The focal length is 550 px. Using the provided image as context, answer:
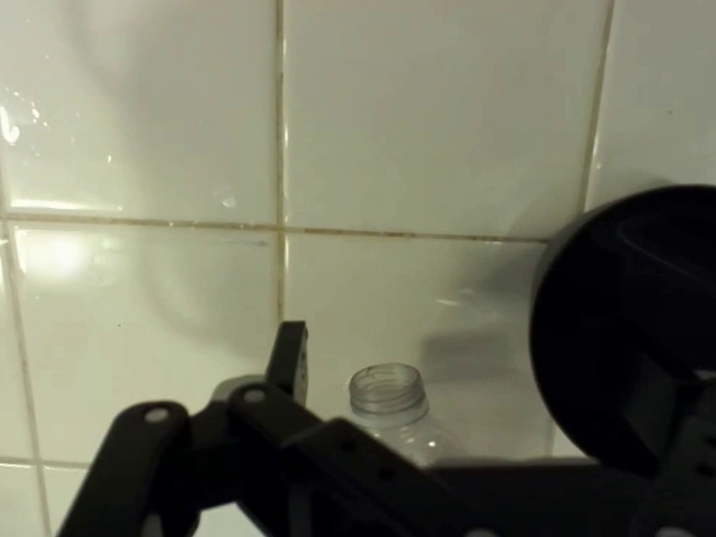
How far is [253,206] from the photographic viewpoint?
0.697ft

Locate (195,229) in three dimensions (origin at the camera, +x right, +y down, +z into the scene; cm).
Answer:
(-6.5, -1.6, 21.7)

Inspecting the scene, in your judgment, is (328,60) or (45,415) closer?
(328,60)

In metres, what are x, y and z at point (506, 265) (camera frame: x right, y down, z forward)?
(0.057, -0.001, 0.209)

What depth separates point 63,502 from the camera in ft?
0.839

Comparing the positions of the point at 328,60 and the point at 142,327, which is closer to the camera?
the point at 328,60

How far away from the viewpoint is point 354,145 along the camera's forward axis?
203 mm

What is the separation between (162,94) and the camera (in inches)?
8.08

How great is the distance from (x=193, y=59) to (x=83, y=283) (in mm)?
102

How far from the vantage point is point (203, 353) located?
0.230 metres

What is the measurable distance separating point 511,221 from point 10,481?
0.255 meters

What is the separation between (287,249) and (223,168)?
0.040 m

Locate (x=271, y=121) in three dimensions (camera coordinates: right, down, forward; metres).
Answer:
(-0.032, -0.055, 0.204)

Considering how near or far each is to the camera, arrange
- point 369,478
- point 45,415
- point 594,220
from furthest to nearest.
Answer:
1. point 45,415
2. point 594,220
3. point 369,478

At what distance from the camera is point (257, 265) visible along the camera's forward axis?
0.715 ft

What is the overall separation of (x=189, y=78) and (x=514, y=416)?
18.3 centimetres

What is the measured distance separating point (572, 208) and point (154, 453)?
165 mm

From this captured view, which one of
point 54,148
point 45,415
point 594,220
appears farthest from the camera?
point 45,415

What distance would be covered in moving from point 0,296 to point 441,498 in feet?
0.747

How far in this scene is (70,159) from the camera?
0.215 m

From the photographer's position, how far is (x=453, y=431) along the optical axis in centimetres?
22.8

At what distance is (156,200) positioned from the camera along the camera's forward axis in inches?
8.50
